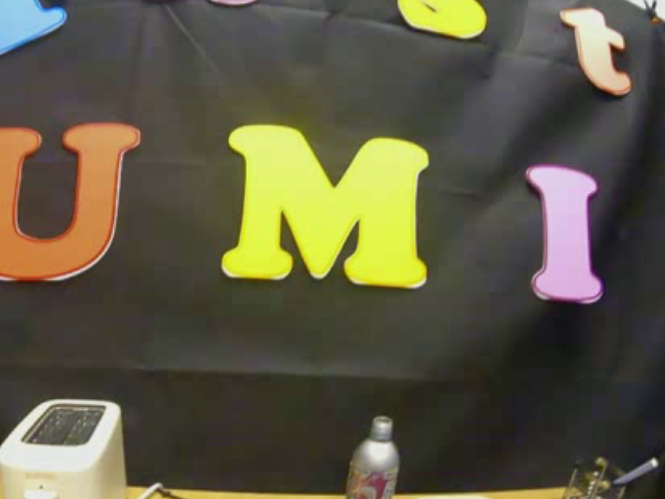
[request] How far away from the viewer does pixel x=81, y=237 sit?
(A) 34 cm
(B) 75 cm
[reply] (B)
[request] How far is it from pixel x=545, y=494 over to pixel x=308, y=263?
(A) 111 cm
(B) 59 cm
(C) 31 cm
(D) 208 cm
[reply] (B)
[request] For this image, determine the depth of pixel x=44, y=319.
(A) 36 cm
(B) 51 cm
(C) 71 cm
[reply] (C)
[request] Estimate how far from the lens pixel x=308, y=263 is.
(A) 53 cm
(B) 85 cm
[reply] (B)
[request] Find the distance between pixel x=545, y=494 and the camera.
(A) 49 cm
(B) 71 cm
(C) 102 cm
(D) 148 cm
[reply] (B)
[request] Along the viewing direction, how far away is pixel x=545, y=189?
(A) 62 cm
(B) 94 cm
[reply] (B)
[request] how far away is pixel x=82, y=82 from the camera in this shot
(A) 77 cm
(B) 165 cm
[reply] (A)
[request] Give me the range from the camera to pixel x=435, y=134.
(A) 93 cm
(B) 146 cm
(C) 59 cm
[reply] (A)
